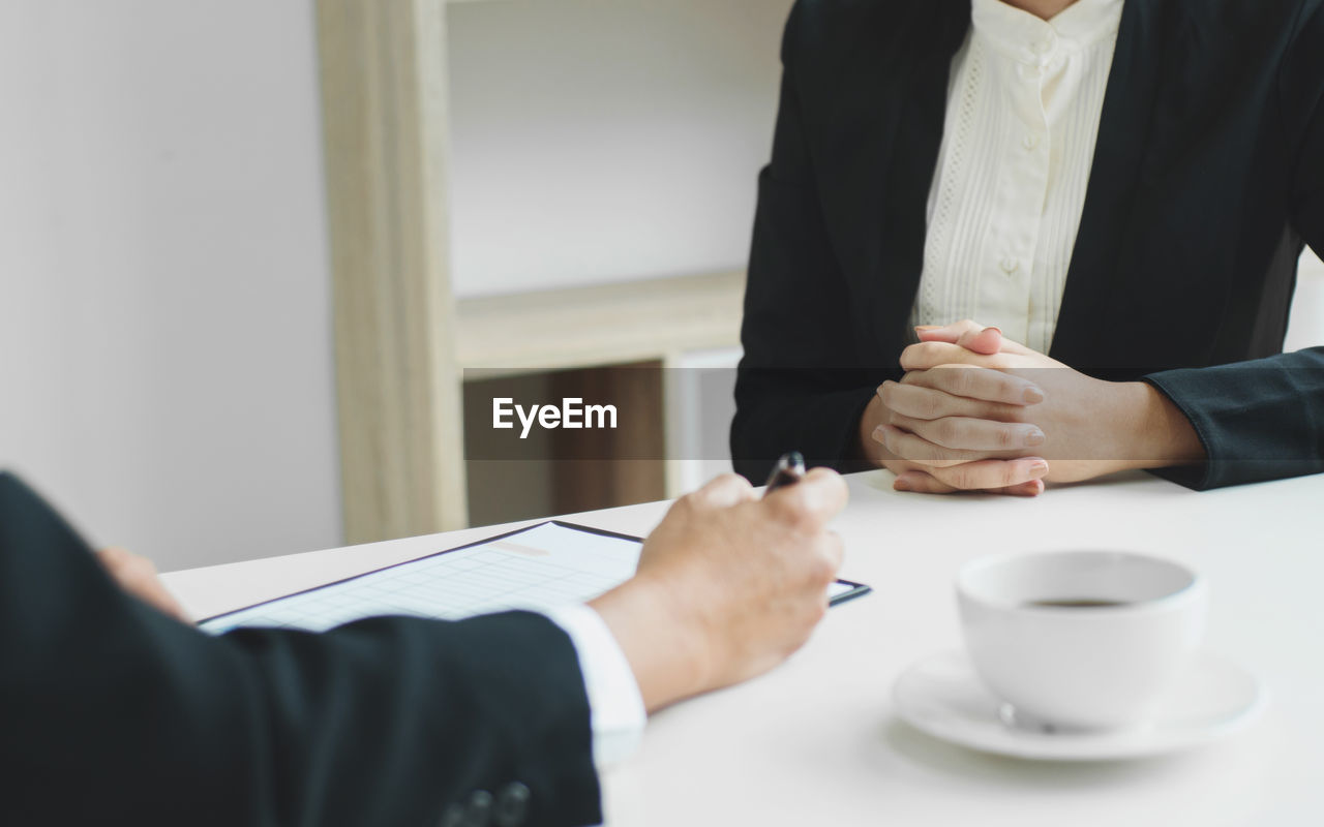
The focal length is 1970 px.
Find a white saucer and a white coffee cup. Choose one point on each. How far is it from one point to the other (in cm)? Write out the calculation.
White saucer: at (985, 731), depth ≈ 81.4 cm
White coffee cup: at (1078, 637), depth ≈ 78.1 cm
Difference in the image plane ≈ 5.3 cm
Depth difference = 81.4 - 78.1 = 3.3 cm
Distance = sqrt(difference in the image plane^2 + depth difference^2) = sqrt(5.3^2 + 3.3^2) = 6.2 cm
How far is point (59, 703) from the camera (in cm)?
69.1
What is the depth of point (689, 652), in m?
0.872
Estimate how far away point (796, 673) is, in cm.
91.7
